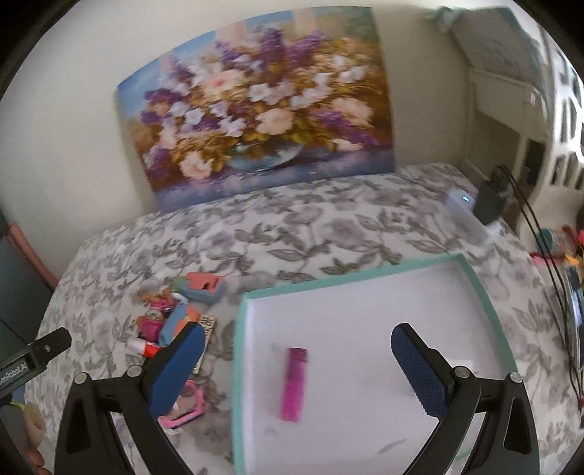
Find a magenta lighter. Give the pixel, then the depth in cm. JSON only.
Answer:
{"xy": [295, 384], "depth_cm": 19.8}

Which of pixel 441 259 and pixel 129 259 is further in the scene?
pixel 129 259

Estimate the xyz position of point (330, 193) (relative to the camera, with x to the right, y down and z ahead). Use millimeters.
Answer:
(67, -125, 423)

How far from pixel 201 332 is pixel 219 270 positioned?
254mm

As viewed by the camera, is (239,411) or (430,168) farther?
(430,168)

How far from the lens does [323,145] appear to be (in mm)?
418

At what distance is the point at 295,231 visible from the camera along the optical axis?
36.6cm

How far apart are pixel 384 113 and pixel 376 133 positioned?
50 millimetres

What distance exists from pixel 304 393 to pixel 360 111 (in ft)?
1.56

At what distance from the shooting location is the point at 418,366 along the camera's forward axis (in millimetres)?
73

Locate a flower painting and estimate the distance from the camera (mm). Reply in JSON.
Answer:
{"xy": [256, 121], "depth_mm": 388}

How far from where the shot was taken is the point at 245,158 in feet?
1.44

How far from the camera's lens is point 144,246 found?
0.44 metres

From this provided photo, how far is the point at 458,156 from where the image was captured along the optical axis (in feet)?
1.52

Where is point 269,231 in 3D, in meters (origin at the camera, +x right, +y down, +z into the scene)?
(-0.045, -0.044, 0.378)

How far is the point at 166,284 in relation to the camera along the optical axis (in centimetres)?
34.1

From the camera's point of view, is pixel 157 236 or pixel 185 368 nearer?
pixel 185 368

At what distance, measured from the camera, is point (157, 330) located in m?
0.23

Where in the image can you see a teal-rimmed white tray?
[485,289]

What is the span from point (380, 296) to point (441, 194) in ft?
0.91
